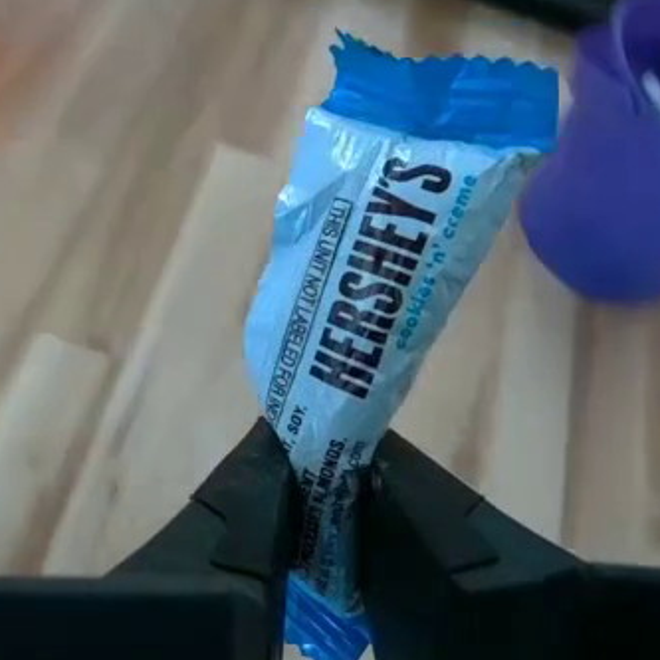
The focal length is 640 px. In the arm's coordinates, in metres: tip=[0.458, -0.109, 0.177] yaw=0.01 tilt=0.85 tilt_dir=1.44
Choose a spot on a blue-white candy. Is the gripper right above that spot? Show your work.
Blue-white candy: pixel (375, 298)
Where the gripper would land: (321, 452)
Offset right in the picture ≈ -0.002 m
Offset up in the picture ≈ 0.009 m
Picture right, in the arm's axes = (cos(yaw), sin(yaw)) = (cos(0.01), sin(0.01)) = (1.000, 0.010)
Picture up, in the arm's axes = (-sin(yaw), cos(yaw)) = (-0.010, 1.000)
Move = offset right · picture right + offset up · picture up = -0.002 · (1.000, 0.010) + 0.009 · (-0.010, 1.000) = (-0.002, 0.009) m
Goal = tip + move = (0.458, -0.109) + (-0.002, 0.009) = (0.456, -0.100) m
Length of the move = √((-0.002)² + 0.009²) = 0.009 m
Lined up (within 0.02 m)? 0.009 < 0.02, so yes
